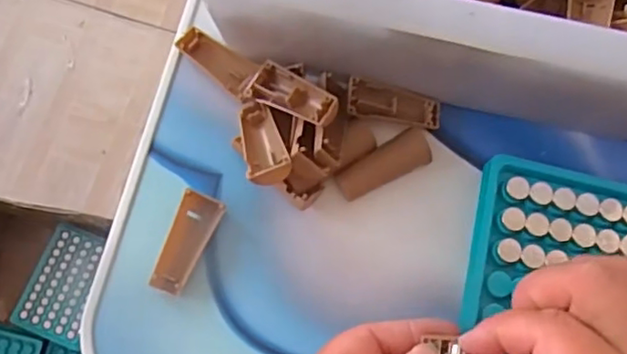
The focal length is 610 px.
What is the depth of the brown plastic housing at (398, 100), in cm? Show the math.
Endpoints: (347, 94), (439, 113)
Physical span ≈ 5.0 cm
Apparent span = √((439 - 347)² + (113 - 94)²) = 94 px
Depth = focal length · physical span / apparent span = 610 · 5.0 / 94 = 32.4 cm
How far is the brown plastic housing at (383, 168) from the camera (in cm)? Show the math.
Endpoints: (336, 184), (427, 140)
Physical span ≈ 5.2 cm
Apparent span = √((427 - 336)² + (184 - 140)²) = 101 px
Depth = focal length · physical span / apparent span = 610 · 5.2 / 101 = 31.4 cm
